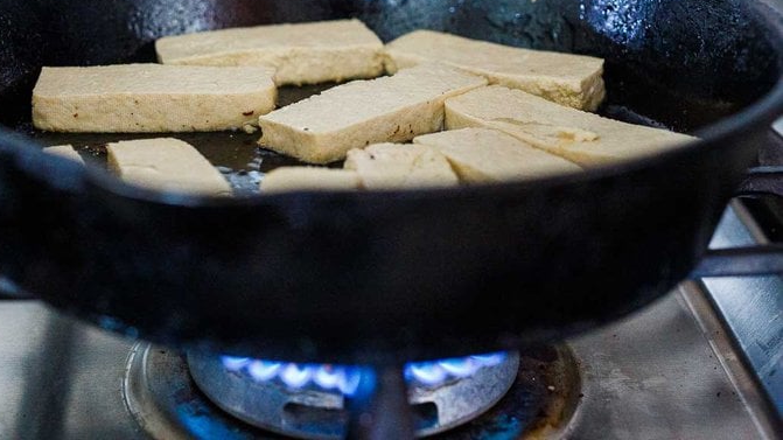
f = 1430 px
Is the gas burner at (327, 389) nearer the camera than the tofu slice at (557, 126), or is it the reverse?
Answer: gas burner
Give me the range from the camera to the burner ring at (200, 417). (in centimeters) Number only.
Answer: 39.9
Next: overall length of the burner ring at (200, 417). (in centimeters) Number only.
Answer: 12.8
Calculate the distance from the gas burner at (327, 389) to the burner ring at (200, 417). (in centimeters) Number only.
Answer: 4.1
